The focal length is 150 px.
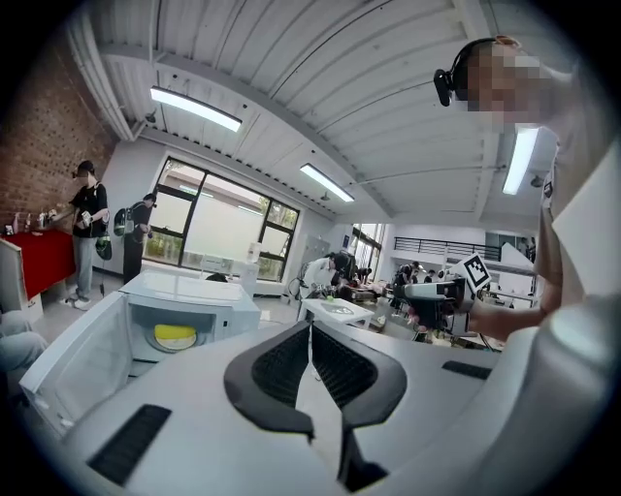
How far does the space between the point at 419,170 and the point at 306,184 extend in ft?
7.627

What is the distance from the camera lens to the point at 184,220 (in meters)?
2.495

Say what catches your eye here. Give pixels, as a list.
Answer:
- corn (176,336)

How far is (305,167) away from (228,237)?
239.6 centimetres

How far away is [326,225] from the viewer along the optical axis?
4.600 meters

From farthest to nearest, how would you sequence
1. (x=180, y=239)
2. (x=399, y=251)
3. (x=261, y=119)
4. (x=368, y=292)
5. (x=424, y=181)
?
(x=399, y=251) > (x=368, y=292) > (x=180, y=239) > (x=424, y=181) > (x=261, y=119)

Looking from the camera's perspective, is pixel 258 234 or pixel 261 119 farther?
pixel 258 234

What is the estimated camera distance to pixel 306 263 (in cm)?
375.4

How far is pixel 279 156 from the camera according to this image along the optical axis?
2375mm

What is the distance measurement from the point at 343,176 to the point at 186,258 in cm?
364.5

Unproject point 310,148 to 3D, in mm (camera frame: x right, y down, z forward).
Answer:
(13, -1586, 2029)

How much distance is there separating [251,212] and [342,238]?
3.086 metres

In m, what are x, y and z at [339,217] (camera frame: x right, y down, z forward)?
(0.929, -1.040, 4.591)

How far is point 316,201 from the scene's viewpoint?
4.119 metres

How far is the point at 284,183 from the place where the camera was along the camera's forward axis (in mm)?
3445

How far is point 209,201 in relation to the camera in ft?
9.196

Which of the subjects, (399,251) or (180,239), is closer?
(180,239)

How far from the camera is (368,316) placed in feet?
5.392
